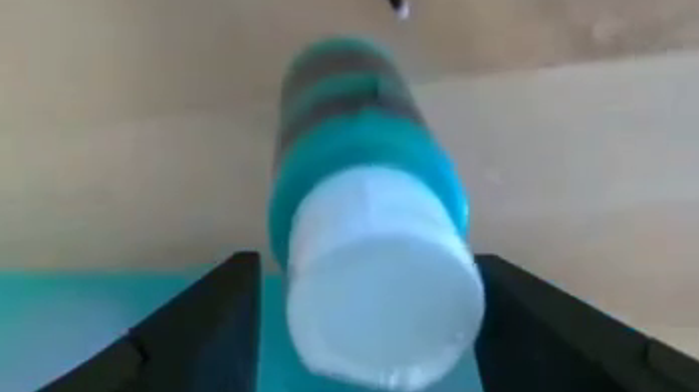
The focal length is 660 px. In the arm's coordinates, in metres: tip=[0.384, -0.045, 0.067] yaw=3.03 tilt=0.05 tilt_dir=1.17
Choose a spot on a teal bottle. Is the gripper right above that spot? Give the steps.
Teal bottle: pixel (362, 224)
Spot straight below the gripper: (373, 281)
Error right in the picture ≈ -0.004 m
Error up in the picture ≈ 0.020 m
Picture right, in the arm's axes = (cos(yaw), sin(yaw)) = (cos(3.03), sin(3.03)) = (-0.994, 0.111)
Picture up, in the arm's axes = (-sin(yaw), cos(yaw)) = (-0.111, -0.994)
Move = error right · picture right + error up · picture up = -0.004 · (-0.994, 0.111) + 0.020 · (-0.111, -0.994) = (0.002, -0.020) m
Goal = tip + move = (0.384, -0.045) + (0.002, -0.020) = (0.386, -0.065) m
Distance to move = √(0.002² + (-0.020)²) = 0.02010 m
Lined up (within 0.02 m)? 0.02010 ≥ 0.02, so no
